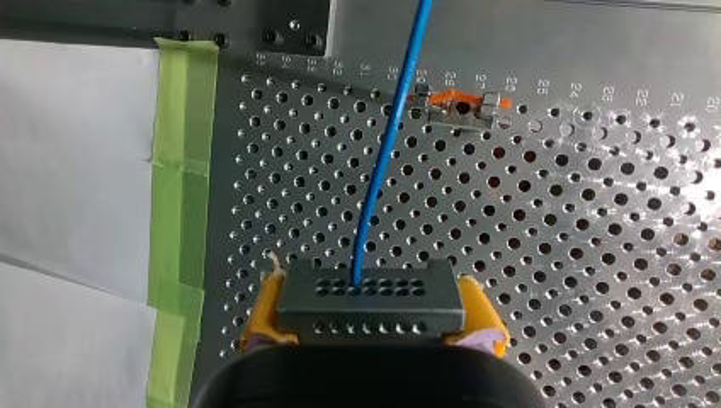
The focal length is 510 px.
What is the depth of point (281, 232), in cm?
39.5
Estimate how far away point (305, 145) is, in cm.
38.0
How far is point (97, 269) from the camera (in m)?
0.444
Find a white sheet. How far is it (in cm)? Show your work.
Position in the image: (79, 89)
Edge pixels: (68, 279), (79, 46)
Size in the image = √((79 − 68)² + (279 − 46)²) = 233 px
True size ≈ 19.9 cm
Distance from the camera = focal length × true size / size in the image = 510 × 19.9 / 233 = 43.6 cm
